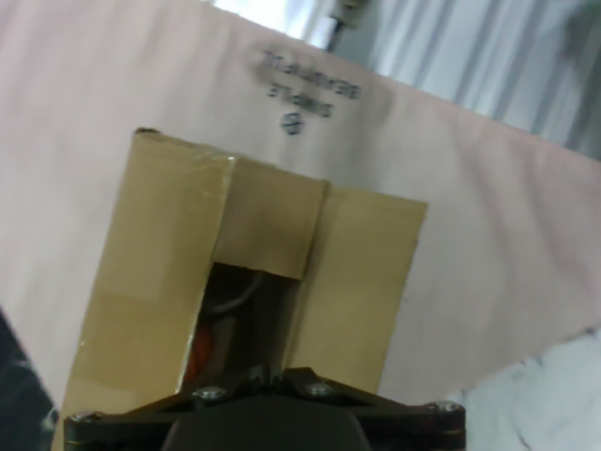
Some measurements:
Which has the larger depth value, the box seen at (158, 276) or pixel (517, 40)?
Pixel (517, 40).
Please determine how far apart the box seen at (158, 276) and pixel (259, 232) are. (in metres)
0.057 m.
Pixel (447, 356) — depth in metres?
0.492 m.
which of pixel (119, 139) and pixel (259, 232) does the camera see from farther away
Pixel (119, 139).
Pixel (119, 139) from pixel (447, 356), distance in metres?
0.323 m.
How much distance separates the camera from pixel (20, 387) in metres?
0.405 m.
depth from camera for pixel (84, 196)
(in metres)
0.412 m.
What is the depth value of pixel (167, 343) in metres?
0.274 m.
